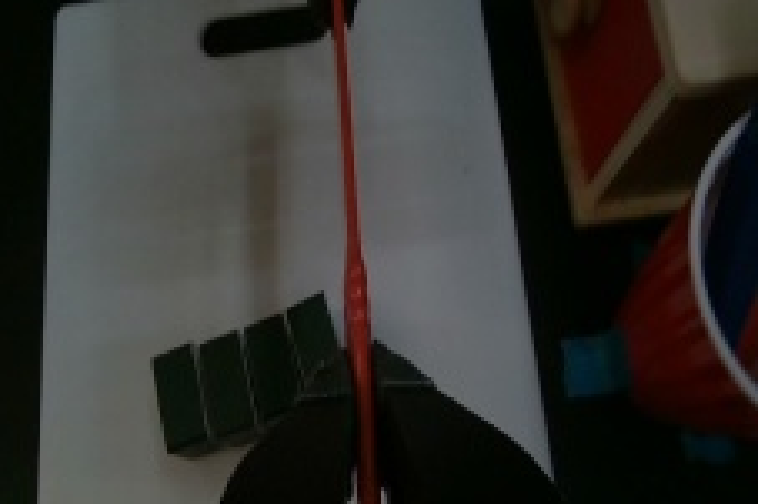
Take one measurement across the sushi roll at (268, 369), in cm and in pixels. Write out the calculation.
True size ≈ 2.5 cm
Opposite edges: (247, 374), (296, 364)
Apparent size = √((296 - 247)² + (374 - 364)²) = 50 px
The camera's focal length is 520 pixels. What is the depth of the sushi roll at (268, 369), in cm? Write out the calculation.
Distance = focal length × true size / apparent size = 520 × 2.5 / 50 = 26.0 cm
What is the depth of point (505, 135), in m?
0.32
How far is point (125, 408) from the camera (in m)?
0.30
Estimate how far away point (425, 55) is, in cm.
33.5
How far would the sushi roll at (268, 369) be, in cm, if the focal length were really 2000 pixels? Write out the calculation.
Distance = focal length × true size / apparent size = 2000 × 2.5 / 50 = 100.0 cm
